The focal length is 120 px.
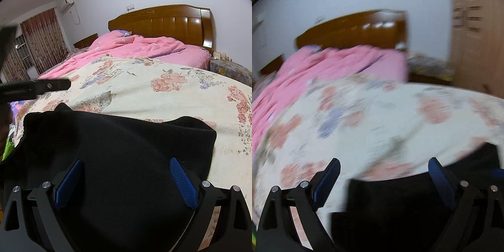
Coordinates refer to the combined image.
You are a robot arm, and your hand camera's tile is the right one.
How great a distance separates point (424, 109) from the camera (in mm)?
293

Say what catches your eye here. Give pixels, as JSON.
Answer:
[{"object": "pants", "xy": [404, 203]}]

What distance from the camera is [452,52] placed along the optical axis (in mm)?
1057

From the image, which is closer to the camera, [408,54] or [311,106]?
[311,106]

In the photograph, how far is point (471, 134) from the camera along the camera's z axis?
22.4 centimetres

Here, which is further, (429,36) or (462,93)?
(429,36)

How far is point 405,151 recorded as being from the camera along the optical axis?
0.728 ft

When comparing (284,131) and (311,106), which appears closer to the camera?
(284,131)

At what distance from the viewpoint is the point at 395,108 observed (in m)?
0.307

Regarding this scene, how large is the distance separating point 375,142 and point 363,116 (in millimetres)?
87

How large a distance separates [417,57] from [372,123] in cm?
140.9

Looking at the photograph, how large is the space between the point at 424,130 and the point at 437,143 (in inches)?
1.67

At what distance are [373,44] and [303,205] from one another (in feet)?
5.101

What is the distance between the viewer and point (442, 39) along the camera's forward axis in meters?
1.086

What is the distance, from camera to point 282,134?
28.5 centimetres

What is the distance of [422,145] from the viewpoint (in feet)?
0.740

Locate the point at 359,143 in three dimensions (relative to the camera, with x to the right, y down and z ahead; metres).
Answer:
(-0.038, 0.036, 0.249)

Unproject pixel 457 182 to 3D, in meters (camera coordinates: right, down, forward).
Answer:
(0.056, 0.040, 0.064)
